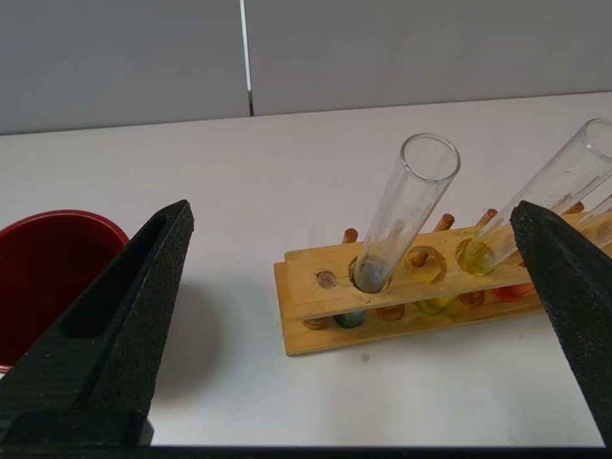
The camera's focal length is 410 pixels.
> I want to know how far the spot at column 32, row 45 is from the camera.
The camera is 29.0 cm from the spot at column 32, row 45.
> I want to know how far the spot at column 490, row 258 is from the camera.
The camera is 20.2 cm from the spot at column 490, row 258.
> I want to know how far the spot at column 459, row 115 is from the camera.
The camera is 40.4 cm from the spot at column 459, row 115.
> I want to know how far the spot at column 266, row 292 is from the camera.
The camera is 30.1 cm from the spot at column 266, row 292.
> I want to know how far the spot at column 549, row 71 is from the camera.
The camera is 39.5 cm from the spot at column 549, row 71.
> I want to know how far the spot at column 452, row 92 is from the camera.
The camera is 40.1 cm from the spot at column 452, row 92.
